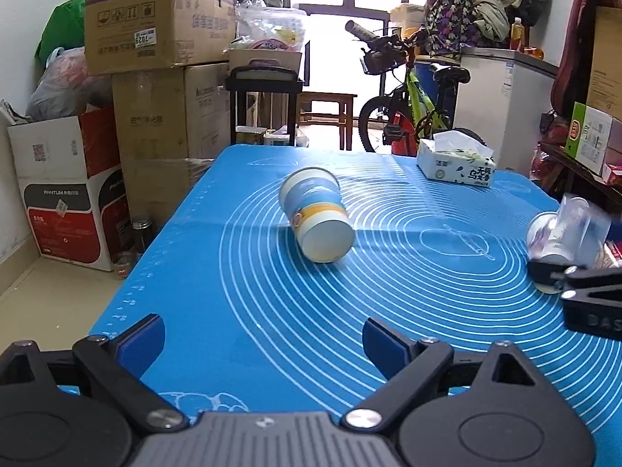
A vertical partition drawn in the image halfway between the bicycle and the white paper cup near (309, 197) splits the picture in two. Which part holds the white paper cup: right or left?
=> left
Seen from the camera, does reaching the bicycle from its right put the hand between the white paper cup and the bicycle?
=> no
